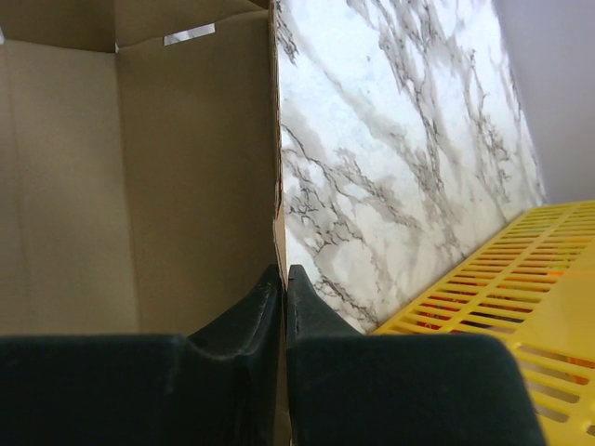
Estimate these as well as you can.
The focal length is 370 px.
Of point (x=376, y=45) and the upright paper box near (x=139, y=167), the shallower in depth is the upright paper box near (x=139, y=167).
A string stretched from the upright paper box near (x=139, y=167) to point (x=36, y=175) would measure 4 cm.
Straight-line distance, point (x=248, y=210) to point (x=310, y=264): 12 cm.
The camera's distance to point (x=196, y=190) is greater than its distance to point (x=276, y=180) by 3 cm.
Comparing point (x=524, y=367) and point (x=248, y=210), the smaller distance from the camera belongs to point (x=248, y=210).
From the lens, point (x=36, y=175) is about 17 cm away.
